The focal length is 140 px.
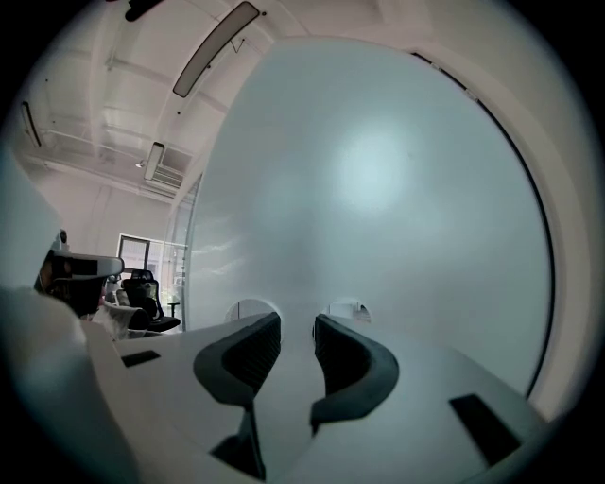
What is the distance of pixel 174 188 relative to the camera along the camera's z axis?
269.3 cm

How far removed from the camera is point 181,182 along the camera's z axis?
2705 millimetres
